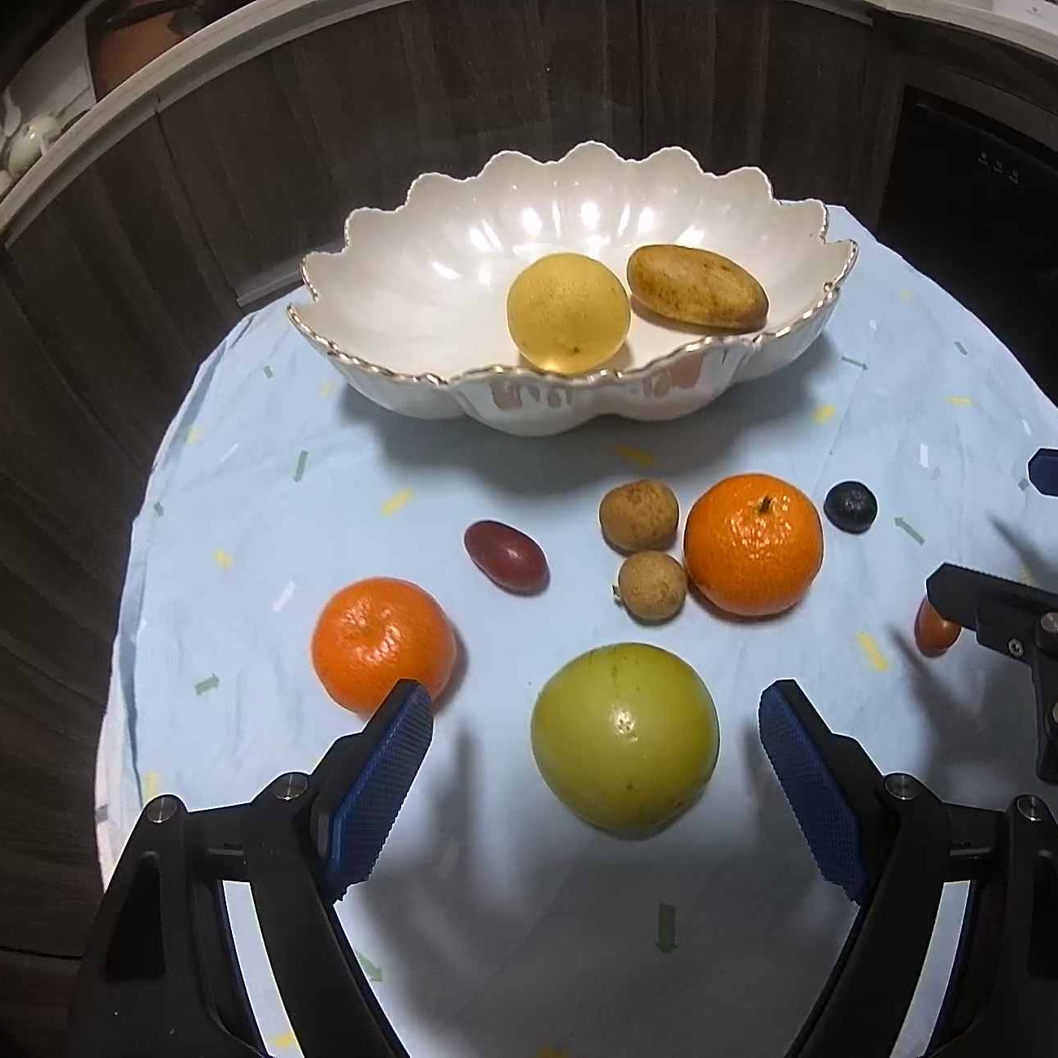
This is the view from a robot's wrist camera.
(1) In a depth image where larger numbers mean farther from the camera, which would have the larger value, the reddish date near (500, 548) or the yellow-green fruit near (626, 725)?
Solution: the reddish date
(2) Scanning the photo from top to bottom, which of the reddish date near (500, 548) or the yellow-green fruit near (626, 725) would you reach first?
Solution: the reddish date
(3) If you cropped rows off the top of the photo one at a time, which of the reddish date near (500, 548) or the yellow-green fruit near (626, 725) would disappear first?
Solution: the reddish date
